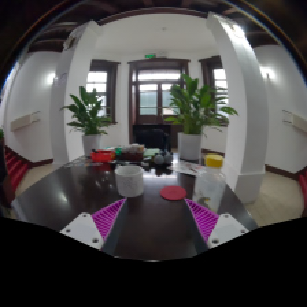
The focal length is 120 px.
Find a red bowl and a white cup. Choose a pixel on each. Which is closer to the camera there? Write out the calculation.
Red bowl: at (103, 157), depth ≈ 66.2 cm
White cup: at (129, 180), depth ≈ 34.4 cm
Comparison: 34.4 < 66.2
Answer: white cup
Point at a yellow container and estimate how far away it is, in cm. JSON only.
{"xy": [214, 160], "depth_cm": 20.5}
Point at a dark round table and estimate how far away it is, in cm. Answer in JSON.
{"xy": [83, 192], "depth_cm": 36.2}
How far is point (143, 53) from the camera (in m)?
2.741
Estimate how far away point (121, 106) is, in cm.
327.5
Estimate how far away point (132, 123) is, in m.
3.414
